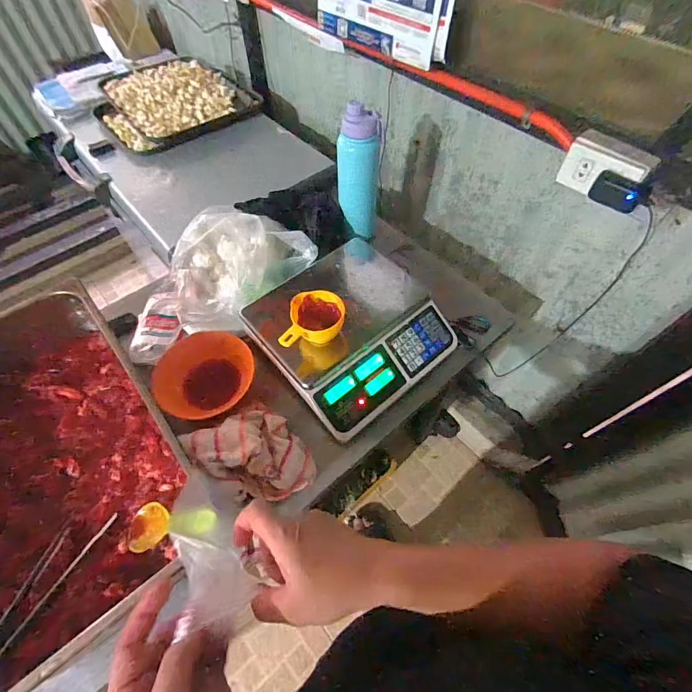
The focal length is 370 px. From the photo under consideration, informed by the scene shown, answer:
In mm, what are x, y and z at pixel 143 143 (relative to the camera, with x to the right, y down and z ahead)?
(-558, -559, 1015)

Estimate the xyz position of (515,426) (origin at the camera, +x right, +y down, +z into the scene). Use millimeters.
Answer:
(594, 281, 1290)

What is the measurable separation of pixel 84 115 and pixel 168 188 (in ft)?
1.578

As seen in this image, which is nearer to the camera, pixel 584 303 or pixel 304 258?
pixel 304 258

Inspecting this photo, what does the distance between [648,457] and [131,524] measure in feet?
3.782

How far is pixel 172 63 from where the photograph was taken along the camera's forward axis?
1234 millimetres

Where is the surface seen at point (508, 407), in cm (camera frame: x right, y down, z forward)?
(56.9, 21.7, 128.8)

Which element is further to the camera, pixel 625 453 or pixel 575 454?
pixel 575 454

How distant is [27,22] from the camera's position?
1.826m

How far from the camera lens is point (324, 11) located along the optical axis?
0.799 m

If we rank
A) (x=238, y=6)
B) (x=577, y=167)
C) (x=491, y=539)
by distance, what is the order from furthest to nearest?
(x=491, y=539) → (x=238, y=6) → (x=577, y=167)

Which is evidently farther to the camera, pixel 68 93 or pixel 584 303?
pixel 68 93

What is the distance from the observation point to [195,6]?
134.5cm

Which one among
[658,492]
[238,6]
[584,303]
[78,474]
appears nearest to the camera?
[78,474]

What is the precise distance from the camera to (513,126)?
75.8cm

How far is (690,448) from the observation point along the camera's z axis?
82.7cm

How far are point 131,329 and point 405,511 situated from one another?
1066mm

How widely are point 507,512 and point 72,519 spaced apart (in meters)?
1.311

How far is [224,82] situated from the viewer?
1.170m

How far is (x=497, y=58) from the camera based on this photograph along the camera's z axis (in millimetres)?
747

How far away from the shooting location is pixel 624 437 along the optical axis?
3.219 ft

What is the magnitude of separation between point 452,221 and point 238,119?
69.7 cm

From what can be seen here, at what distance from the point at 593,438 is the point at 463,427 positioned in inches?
16.59
